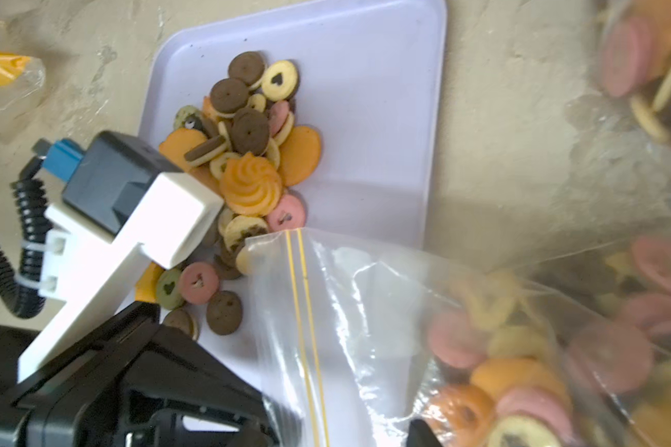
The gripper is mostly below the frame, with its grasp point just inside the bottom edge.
- Are the gripper and the lilac tray located at (362, 41) aligned to within 5 centimetres? Write 1 for yes and 0 for no.
- 0
- Are the gripper and the ziploc bag located at (637, 420) aligned to within 5 centimetres? Write 1 for yes and 0 for no.
- 0
- Along the line the hand is pointing, how far ahead of the fingertips does the lilac tray located at (362, 41) lie, in cm? Roughly is fine. Spell it out.
- twenty-two centimetres
